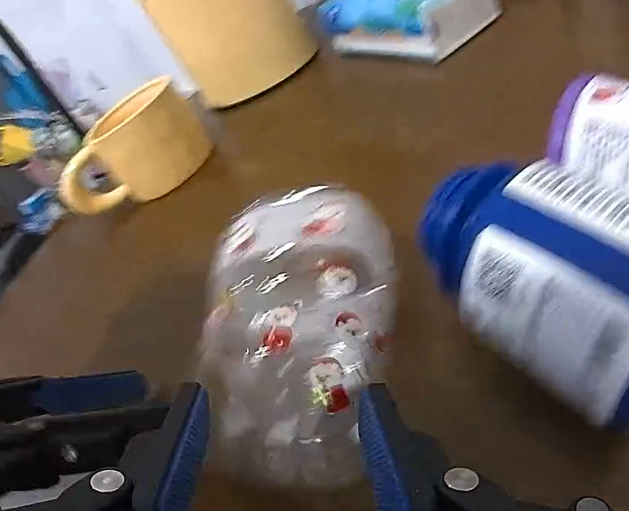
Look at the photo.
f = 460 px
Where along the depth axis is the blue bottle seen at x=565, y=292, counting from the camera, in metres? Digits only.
0.104
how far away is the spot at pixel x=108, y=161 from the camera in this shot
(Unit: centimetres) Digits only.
35.7
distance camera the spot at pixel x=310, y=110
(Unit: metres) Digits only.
0.365
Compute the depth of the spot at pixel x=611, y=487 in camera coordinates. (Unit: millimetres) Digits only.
107
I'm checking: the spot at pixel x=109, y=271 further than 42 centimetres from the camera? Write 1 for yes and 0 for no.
0
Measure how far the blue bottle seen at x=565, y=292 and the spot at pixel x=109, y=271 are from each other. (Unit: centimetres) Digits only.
32.1
